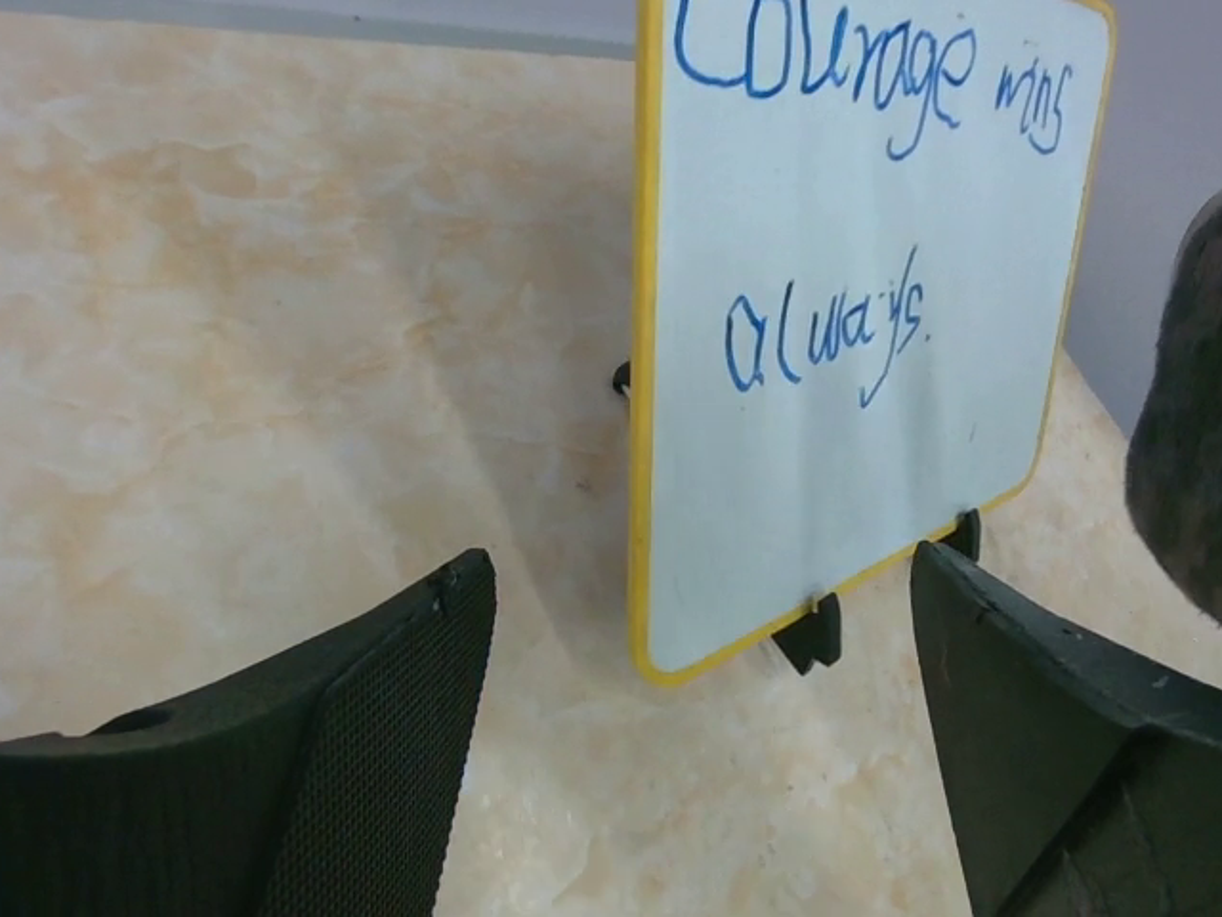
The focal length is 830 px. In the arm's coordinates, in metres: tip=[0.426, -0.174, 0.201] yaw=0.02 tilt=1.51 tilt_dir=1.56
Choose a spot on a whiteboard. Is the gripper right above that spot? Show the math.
Whiteboard: at (865, 191)
Spot straight below the gripper: (413, 791)
Offset right in the image ≈ 0.087 m
Offset up in the image ≈ 0.202 m
Image right, in the arm's axes = (cos(yaw), sin(yaw)) = (cos(0.02), sin(0.02)) = (1.000, 0.020)
Image up, in the arm's axes = (-sin(yaw), cos(yaw)) = (-0.020, 1.000)
Move = offset right × image right + offset up × image up = 0.087 × (1.000, 0.020) + 0.202 × (-0.020, 1.000) = (0.083, 0.204) m
Goal = tip + move = (0.426, -0.174) + (0.083, 0.204) = (0.509, 0.030) m
Length of the move = √(0.083² + 0.204²) = 0.220 m
Lined up (within 0.02 m)? 0.220 ≥ 0.02, so no
